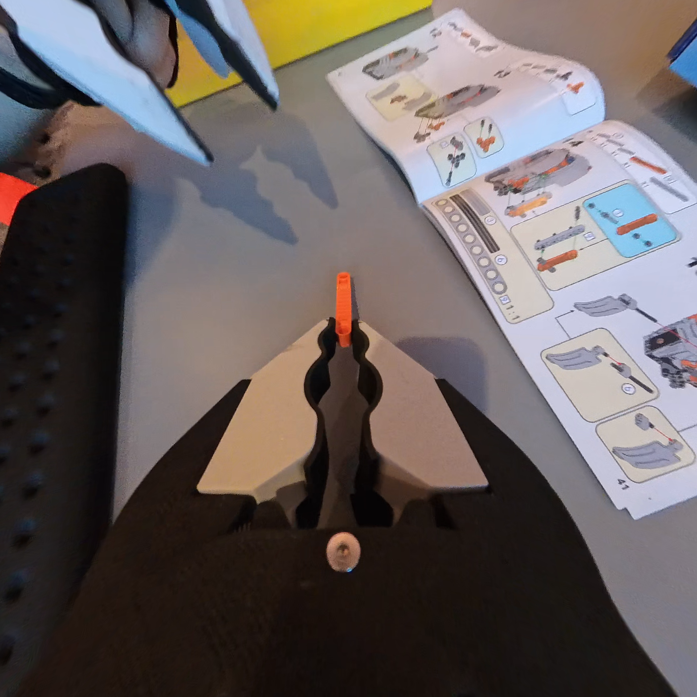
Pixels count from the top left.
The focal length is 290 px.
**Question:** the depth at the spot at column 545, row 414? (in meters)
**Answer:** 0.133 meters.

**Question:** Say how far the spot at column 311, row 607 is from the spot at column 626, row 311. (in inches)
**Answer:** 7.0 inches.

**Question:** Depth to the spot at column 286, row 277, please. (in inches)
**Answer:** 7.5 inches.

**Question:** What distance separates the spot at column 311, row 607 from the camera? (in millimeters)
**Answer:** 44 millimeters.

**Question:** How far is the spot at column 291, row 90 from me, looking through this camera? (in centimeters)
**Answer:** 26.5 centimeters.

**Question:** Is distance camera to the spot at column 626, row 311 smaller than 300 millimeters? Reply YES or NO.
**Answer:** YES.

